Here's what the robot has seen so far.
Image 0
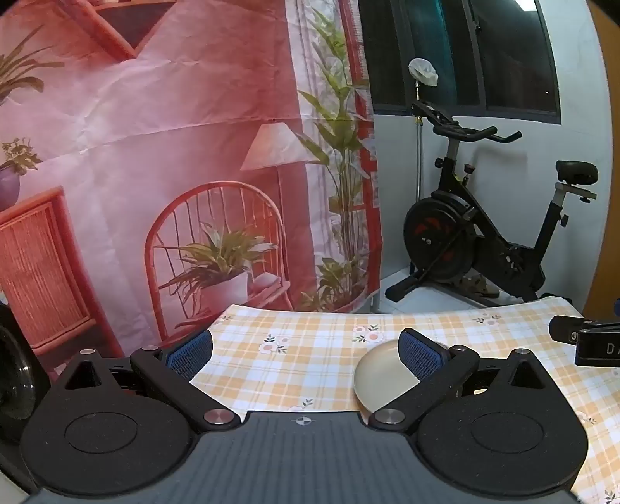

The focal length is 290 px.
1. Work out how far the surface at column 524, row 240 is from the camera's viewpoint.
1.212 m
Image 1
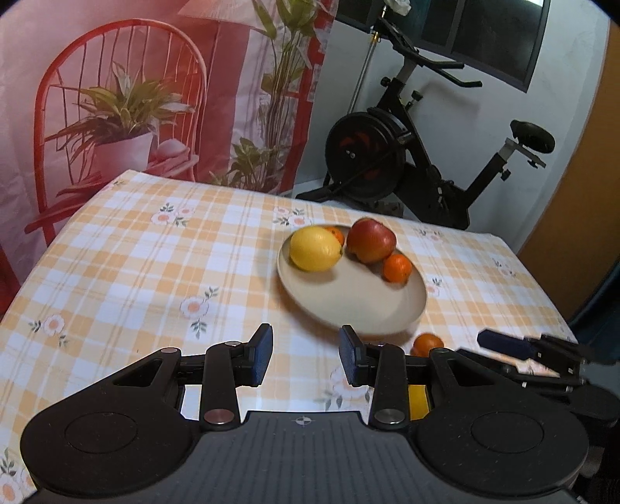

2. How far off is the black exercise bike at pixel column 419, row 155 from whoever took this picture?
1.186 m
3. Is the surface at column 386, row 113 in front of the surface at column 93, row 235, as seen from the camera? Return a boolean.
false
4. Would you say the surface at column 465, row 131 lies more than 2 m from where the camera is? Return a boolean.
false
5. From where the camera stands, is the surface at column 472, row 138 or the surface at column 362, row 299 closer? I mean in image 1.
the surface at column 362, row 299
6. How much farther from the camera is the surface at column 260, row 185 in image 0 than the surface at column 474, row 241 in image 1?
0.173 m
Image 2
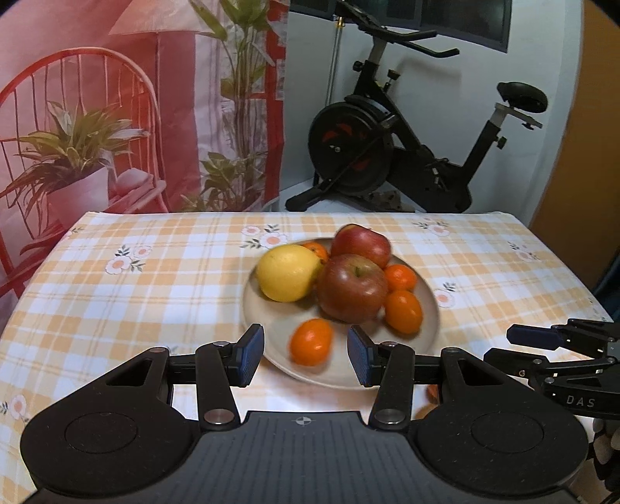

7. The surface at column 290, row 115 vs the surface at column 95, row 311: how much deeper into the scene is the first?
1.087 m
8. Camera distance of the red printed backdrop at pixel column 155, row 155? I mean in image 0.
0.532 m
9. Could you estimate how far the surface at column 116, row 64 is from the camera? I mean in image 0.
0.402 m
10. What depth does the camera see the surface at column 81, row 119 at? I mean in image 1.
0.359 m
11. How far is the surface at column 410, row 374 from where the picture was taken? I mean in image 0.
0.444 m
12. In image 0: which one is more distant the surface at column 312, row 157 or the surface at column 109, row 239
the surface at column 312, row 157
